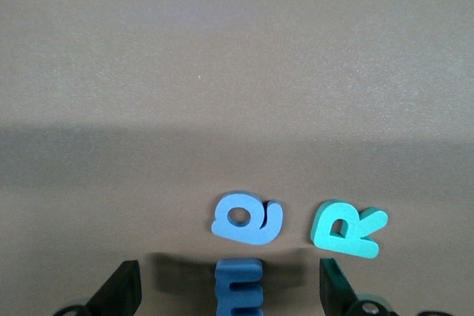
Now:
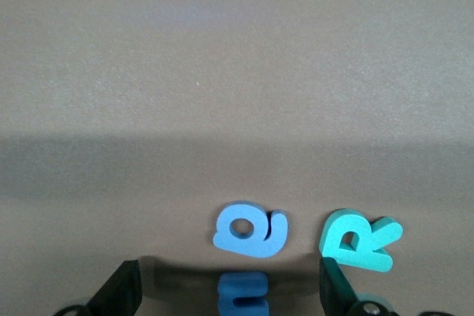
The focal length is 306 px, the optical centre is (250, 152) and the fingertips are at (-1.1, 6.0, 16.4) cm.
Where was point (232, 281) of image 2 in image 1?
[229, 266]
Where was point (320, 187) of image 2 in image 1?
[313, 178]
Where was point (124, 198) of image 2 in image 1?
[125, 187]
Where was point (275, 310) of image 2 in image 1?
[268, 295]
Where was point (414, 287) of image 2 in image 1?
[399, 273]
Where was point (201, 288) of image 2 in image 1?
[199, 275]
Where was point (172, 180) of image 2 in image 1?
[173, 169]
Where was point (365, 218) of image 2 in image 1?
[354, 207]
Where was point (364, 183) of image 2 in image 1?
[356, 175]
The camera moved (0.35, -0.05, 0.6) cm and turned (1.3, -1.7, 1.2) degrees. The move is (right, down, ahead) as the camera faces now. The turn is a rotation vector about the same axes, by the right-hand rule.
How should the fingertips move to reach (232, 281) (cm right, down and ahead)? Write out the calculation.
Same point in image 1: (229, 266)
Lens distortion: small
Without the rotation = (229, 266) rotated by (-1.3, 1.7, -1.2) degrees = (240, 274)
Shift in x = 240 - 232 = 8 px, too small to triangulate
Estimated depth: about 14.4 cm
Right of the camera = (x - centre x) * depth / focal length = (232 - 250) * 14.4 / 306 = -0.8 cm
Down from the camera = (y - centre y) * depth / focal length = (281 - 152) * 14.4 / 306 = 6.1 cm
Offset = (right, down, depth) - fingertips = (-0.8, 6.1, 14.4) - (-1.1, 6.0, 16.4) = (0.3, 0.1, -2.0) cm
Between the fingers? yes
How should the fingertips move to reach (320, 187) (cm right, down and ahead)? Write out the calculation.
Same point in image 1: (313, 178)
Lens distortion: small
Without the rotation = (313, 178) rotated by (-1.3, 1.7, -1.2) degrees = (323, 184)
Shift in x = 323 - 320 = 3 px, too small to triangulate
Estimated depth: about 14.6 cm
Right of the camera = (x - centre x) * depth / focal length = (320 - 250) * 14.6 / 306 = 3.3 cm
Down from the camera = (y - centre y) * depth / focal length = (187 - 152) * 14.6 / 306 = 1.7 cm
Offset = (right, down, depth) - fingertips = (3.3, 1.7, 14.6) - (-1.1, 6.0, 16.4) = (4.4, -4.3, -1.8) cm
Between the fingers? no
